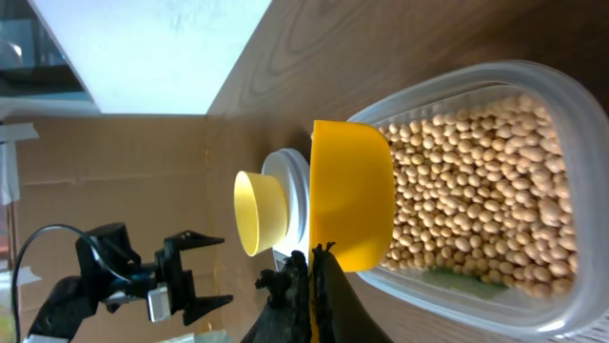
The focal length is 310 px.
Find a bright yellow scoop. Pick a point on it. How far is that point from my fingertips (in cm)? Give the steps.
Where the fingertips would meet: at (301, 283), depth ≈ 9.5 cm
Bright yellow scoop: at (352, 167), depth ≈ 11.6 cm
Forward = object depth − fingertip depth = 11.6 − 9.5 = 2.1 cm
Right of the fingertips ≈ 1.9 cm
Down from the fingertips ≈ -3.6 cm
Straight-line distance = √(forward² + right² + down²) = √(2.1² + 1.9² + (-3.6)²) = 4.6 cm
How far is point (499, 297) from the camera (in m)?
0.142
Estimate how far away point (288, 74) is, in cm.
48.1
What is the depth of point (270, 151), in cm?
57.1
